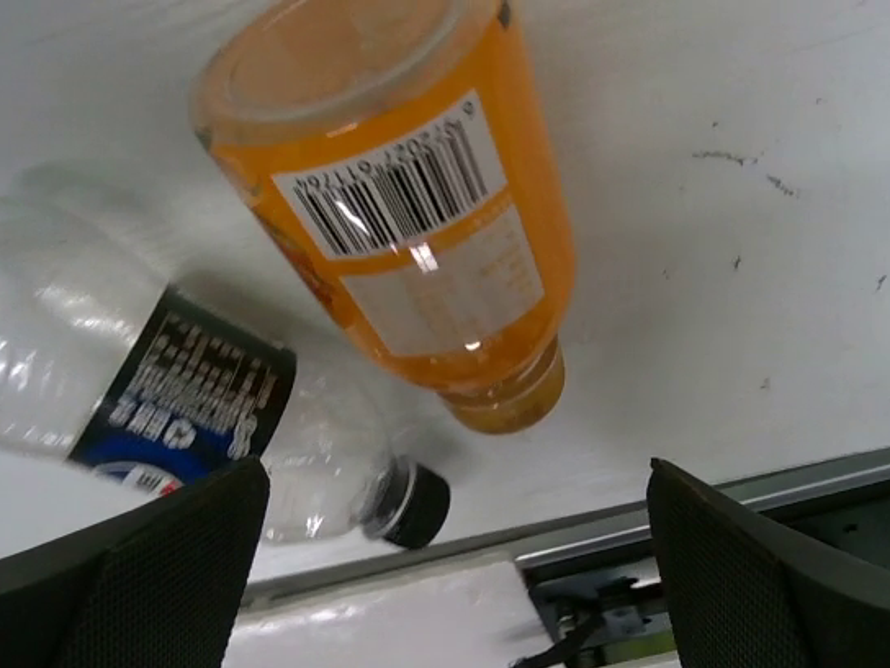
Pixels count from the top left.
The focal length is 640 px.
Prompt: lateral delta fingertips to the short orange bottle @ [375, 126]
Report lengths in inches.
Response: left by 0.4in

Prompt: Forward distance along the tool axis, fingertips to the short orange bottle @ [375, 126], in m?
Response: 0.013m

